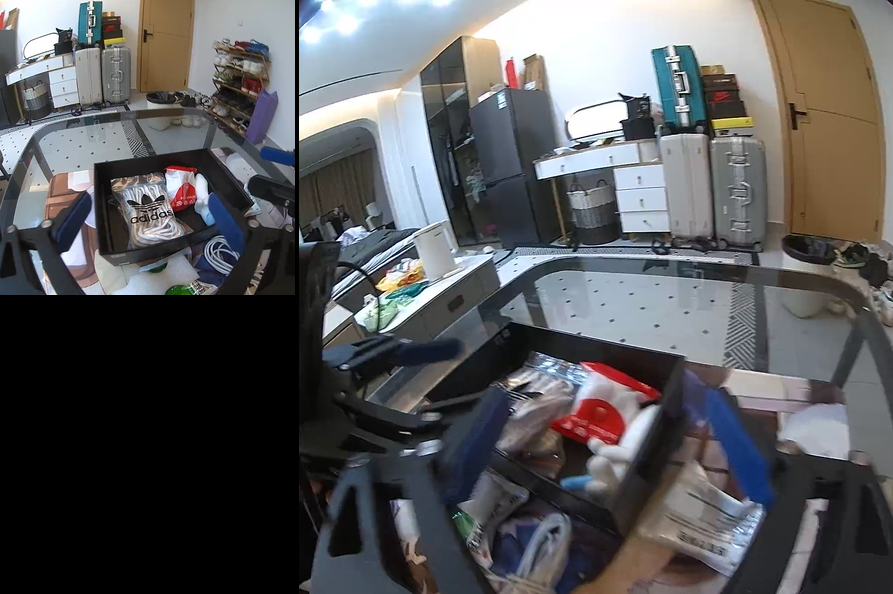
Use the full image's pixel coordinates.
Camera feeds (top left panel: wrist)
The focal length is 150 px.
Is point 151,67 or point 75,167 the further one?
point 151,67

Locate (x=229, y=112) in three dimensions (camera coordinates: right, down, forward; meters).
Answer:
(1.024, -0.449, 1.600)

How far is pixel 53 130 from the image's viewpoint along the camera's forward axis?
0.413m

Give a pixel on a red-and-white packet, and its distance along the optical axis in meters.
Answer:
[181,190], 0.189 meters

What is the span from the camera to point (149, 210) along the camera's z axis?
5.85 inches

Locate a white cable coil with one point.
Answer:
(220, 249)

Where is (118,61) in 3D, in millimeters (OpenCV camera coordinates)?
(-337, -989, 1455)

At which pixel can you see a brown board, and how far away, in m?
(60, 195), 0.215 m

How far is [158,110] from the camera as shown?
565 mm

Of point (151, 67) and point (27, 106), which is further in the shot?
point (151, 67)

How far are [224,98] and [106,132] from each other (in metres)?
1.585

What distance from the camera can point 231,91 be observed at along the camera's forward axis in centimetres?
148.4

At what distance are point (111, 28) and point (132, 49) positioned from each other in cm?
57.9

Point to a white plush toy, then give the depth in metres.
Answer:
(201, 195), 0.200 metres

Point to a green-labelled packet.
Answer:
[182, 292]

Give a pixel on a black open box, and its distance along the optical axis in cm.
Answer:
(225, 170), 18.3 cm

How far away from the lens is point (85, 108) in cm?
168.0

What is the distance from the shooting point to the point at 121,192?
0.184 meters

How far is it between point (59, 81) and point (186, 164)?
5.858ft

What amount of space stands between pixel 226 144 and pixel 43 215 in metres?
0.461

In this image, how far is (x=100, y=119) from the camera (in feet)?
1.594

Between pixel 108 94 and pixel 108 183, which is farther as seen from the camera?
pixel 108 94

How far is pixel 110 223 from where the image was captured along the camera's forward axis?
177mm
